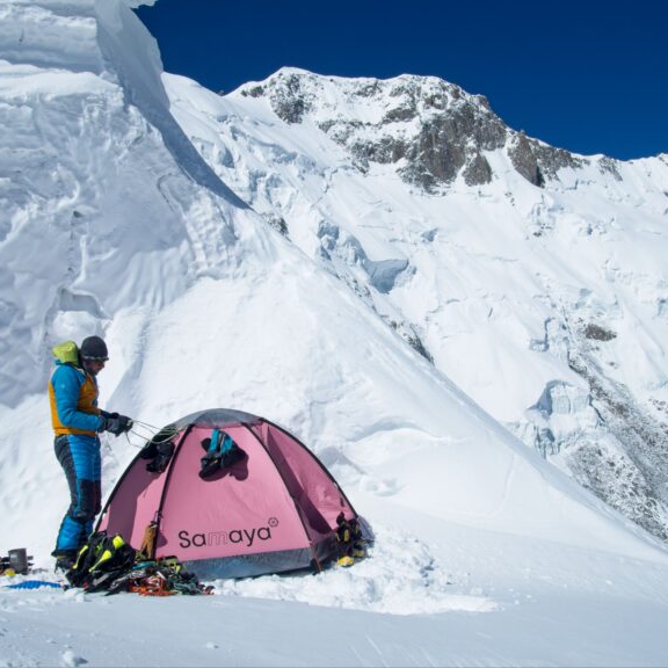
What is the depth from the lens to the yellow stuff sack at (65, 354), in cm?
522.7
